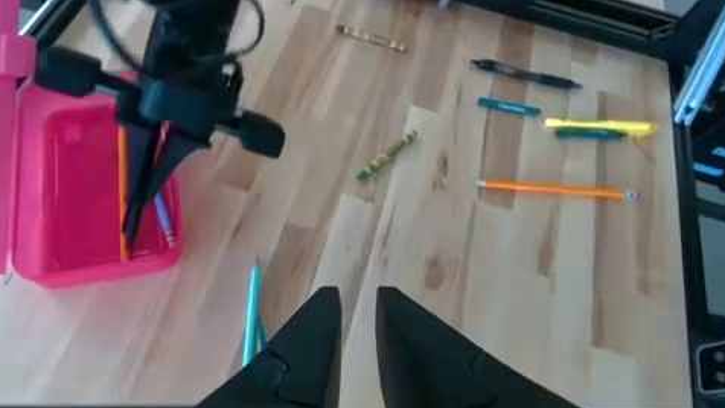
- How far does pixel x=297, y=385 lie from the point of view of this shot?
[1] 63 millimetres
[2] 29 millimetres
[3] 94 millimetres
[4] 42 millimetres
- [1]
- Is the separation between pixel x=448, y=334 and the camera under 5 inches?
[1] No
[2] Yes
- [2]
